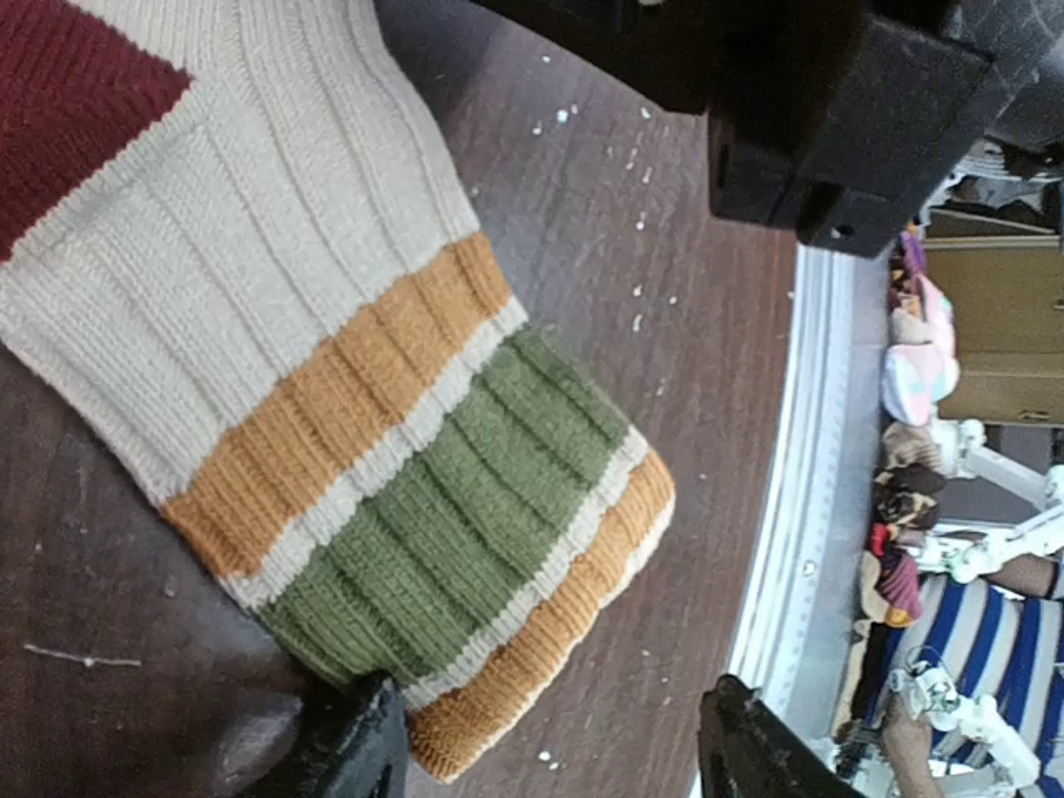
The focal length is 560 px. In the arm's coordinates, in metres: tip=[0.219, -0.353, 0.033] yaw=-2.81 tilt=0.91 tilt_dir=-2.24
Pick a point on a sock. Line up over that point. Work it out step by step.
Sock: pixel (250, 273)
Where the gripper would land: (529, 695)
Gap right in the image ~ -0.047 m
Gap up in the image ~ 0.073 m
Image right, in the arm's axes = (cos(yaw), sin(yaw)) = (cos(-2.81), sin(-2.81)) = (-0.946, -0.326)
Image up, in the arm's axes = (-sin(yaw), cos(yaw)) = (0.326, -0.946)
Move = gap right * image right + gap up * image up = -0.047 * (-0.946, -0.326) + 0.073 * (0.326, -0.946) = (0.068, -0.054) m
New position = tip + move = (0.219, -0.353) + (0.068, -0.054) = (0.287, -0.407) m
Length of the move = sqrt(0.068**2 + (-0.054)**2) = 0.087 m
Lined up already (within 0.02 m)? 0.087 >= 0.02, so no
